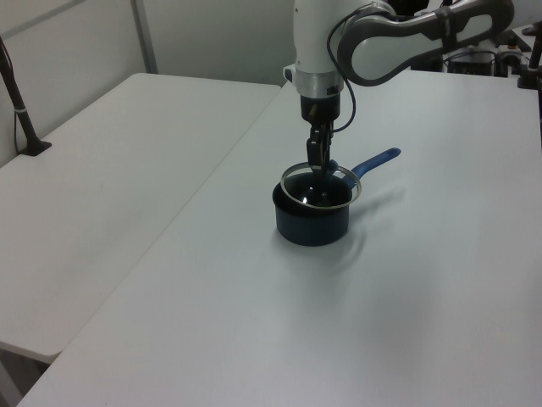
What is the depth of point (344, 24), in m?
0.859
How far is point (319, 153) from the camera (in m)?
0.959
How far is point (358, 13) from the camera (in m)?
0.829
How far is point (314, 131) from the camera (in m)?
0.968
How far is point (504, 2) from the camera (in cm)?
74.4
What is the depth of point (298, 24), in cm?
85.6
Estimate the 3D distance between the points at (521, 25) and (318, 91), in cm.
33.1
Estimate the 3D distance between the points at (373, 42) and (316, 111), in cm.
20.2
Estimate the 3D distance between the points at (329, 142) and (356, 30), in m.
0.306
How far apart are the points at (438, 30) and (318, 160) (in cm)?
31.8
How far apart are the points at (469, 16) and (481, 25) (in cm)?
2.4
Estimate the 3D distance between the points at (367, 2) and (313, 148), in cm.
26.6
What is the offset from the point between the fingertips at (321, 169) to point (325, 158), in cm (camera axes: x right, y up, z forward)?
1.0, 2.2, 1.6
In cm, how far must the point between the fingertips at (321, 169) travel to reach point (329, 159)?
3.1
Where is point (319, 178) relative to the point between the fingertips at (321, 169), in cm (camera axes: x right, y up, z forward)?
-0.6, -2.0, -2.7
